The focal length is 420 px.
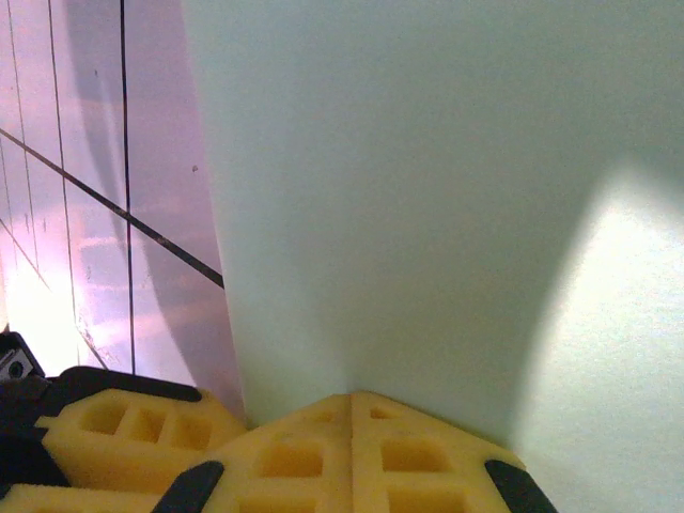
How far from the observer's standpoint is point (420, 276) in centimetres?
7.3

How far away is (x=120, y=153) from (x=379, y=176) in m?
0.14

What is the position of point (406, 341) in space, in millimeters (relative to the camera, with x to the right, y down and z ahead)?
(12, 15, 78)

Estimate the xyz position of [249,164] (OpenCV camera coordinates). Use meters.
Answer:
(-0.022, -0.024, 0.103)

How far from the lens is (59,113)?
0.758ft

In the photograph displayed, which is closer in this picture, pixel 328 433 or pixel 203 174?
pixel 328 433

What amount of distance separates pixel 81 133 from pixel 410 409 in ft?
0.69

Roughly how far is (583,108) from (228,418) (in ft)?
0.37

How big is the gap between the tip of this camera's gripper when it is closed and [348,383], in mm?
8

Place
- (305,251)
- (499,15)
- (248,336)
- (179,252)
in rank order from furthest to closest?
(179,252) > (248,336) > (305,251) > (499,15)

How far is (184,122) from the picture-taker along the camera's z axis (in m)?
0.13

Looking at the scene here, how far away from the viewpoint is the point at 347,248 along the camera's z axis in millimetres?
83

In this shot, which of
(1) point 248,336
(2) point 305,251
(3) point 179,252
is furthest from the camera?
(3) point 179,252

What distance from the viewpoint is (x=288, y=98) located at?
84 millimetres

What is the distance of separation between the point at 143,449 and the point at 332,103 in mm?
95

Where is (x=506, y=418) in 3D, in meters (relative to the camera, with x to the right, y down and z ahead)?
(0.027, 0.026, 0.069)

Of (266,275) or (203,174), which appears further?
(203,174)

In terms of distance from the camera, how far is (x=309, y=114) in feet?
0.27

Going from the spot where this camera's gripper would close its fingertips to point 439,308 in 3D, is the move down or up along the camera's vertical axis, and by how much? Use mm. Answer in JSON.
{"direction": "up", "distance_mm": 26}

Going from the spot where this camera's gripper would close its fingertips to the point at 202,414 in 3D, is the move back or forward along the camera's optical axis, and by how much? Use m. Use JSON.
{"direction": "forward", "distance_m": 0.027}

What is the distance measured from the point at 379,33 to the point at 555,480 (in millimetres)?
76

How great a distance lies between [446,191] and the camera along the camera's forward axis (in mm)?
65

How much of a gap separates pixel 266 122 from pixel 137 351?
15.0cm

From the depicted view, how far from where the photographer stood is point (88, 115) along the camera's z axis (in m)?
0.20

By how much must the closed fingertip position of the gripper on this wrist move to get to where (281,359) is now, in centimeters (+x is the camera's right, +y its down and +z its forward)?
(-1.8, -0.9, 1.6)

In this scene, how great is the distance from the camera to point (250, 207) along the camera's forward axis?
10.7cm
